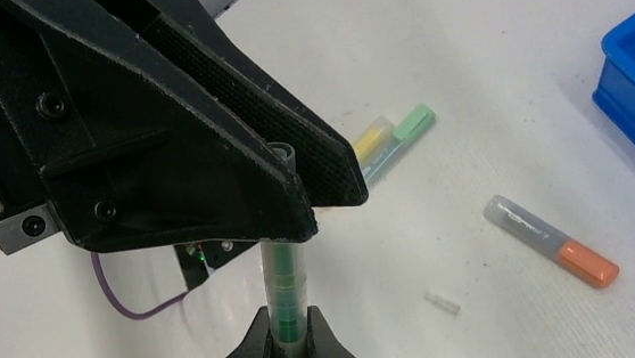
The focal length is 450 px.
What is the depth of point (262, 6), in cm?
60.1
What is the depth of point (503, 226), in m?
0.410
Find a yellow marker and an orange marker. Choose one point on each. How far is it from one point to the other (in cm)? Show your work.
Yellow marker: pixel (381, 128), depth ~ 47.9 cm
Orange marker: pixel (578, 259), depth ~ 37.0 cm
Offset across the image ~ 19.9 cm
Depth offset = 47.9 - 37.0 = 10.9 cm
Total distance = sqrt(offset across the image**2 + depth offset**2) = sqrt(19.9**2 + 10.9**2) = 22.7 cm
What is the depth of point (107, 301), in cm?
60.9
